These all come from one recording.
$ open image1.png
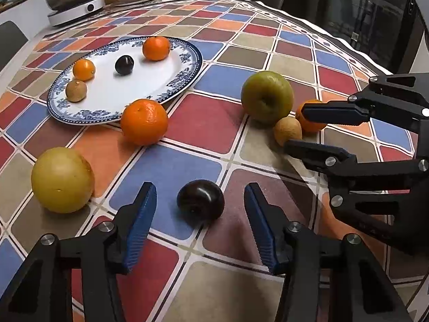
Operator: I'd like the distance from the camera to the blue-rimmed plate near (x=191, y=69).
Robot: 0.242 m
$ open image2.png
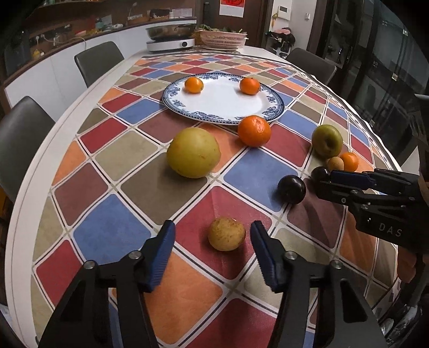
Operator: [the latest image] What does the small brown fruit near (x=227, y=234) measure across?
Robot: 0.028 m
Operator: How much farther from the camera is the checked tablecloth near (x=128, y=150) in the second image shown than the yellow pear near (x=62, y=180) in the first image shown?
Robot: 0.074 m
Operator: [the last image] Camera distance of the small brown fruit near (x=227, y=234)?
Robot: 0.112 m
